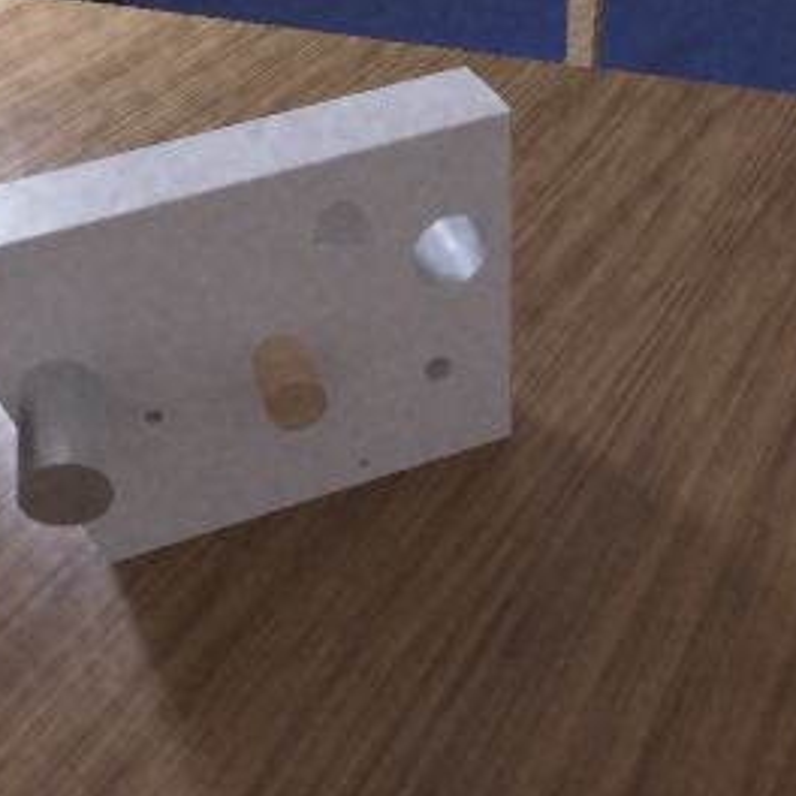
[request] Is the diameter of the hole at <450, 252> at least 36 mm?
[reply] No.
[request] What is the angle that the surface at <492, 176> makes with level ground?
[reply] Around 90 deg.
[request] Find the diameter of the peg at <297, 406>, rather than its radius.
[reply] Around 18 mm.
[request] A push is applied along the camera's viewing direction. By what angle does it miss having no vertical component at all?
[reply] Around 43 deg.
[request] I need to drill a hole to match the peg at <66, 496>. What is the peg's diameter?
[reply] Around 23 mm.
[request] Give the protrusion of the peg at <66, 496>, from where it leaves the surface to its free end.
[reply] Around 43 mm.
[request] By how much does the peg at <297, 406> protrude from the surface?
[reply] Around 23 mm.
